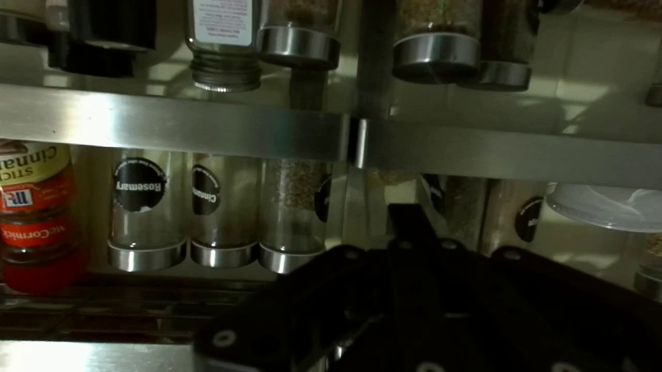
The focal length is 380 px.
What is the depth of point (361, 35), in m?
0.26
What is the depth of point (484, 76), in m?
0.23
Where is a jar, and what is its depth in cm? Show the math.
Pixel: (437, 29)
Endpoints: (398, 40), (479, 42)
Apparent size = √((479 − 398)² + (42 − 40)²) = 81 px
Physical size ≈ 3.9 cm
Depth = focal length × physical size ÷ apparent size = 380 × 3.9 ÷ 81 = 18.3 cm
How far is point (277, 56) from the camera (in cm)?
19.3
